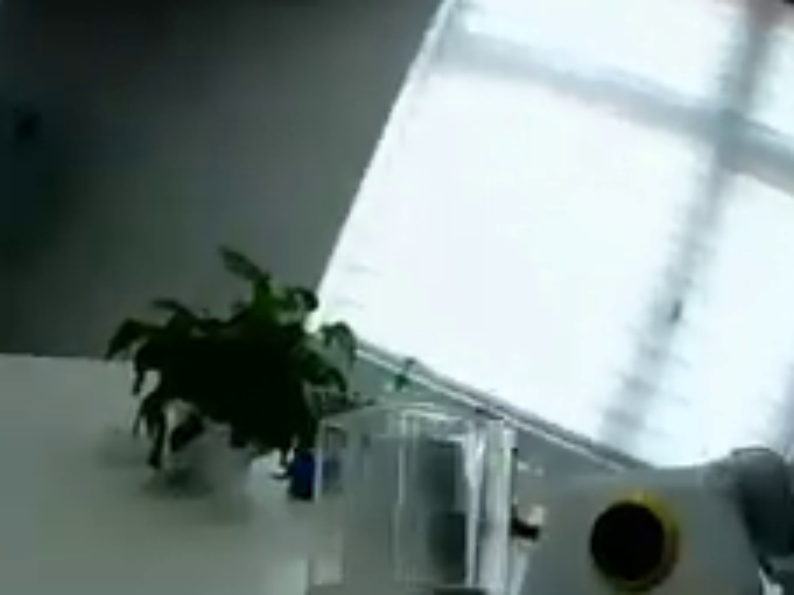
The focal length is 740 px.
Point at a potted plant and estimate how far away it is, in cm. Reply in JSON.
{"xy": [243, 383], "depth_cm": 107.2}
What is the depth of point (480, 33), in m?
2.595
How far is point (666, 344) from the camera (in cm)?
239.3
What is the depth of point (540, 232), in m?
2.532
